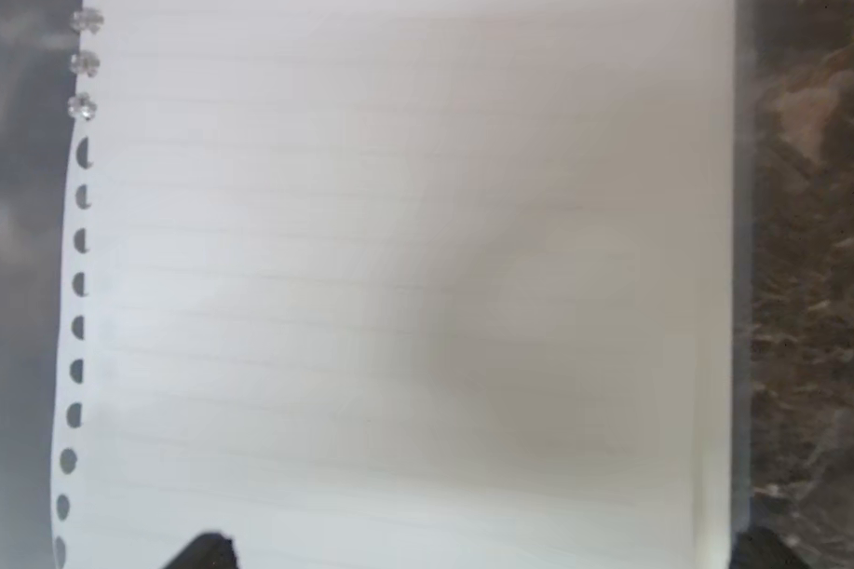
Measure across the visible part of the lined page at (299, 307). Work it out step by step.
True span ≈ 15.8 cm
Edge pixels: (67, 306), (728, 311)
Apparent span = sqrt((728 - 67)^2 + (311 - 306)^2) = 661 px
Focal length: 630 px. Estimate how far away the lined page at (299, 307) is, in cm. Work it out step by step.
Depth = focal length * true span / apparent span = 630 * 15.8 / 661 = 15.1 cm
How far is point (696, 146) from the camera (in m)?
0.134
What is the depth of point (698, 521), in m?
0.131
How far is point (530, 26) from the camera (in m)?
0.141
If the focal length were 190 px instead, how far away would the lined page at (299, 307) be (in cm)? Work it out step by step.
Depth = focal length * true span / apparent span = 190 * 15.8 / 661 = 4.5 cm
